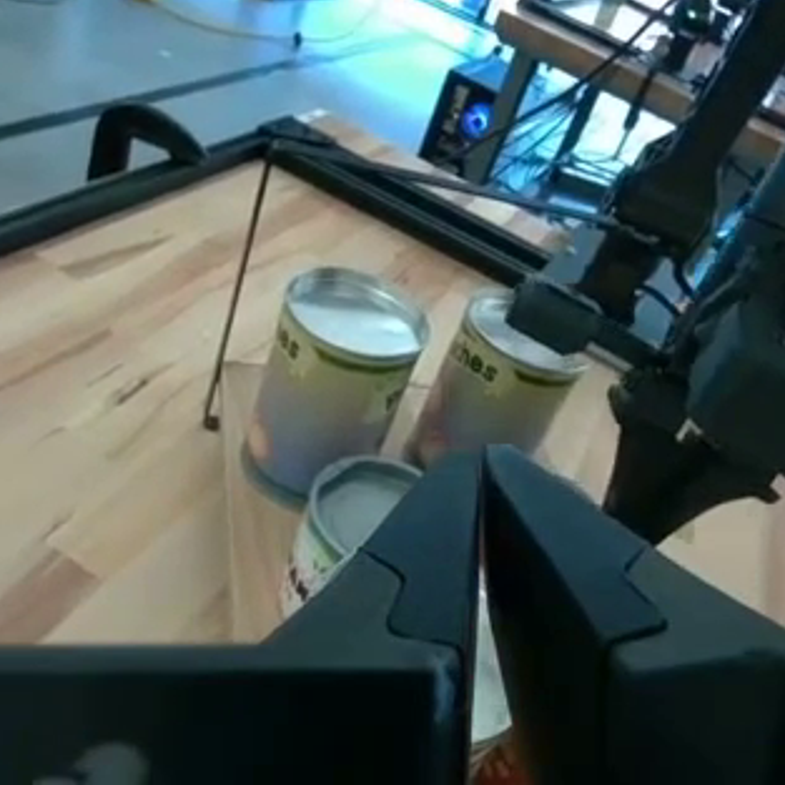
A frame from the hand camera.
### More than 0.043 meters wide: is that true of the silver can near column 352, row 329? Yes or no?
yes

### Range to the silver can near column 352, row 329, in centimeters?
35.6 centimeters

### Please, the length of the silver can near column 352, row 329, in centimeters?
11.1 centimeters

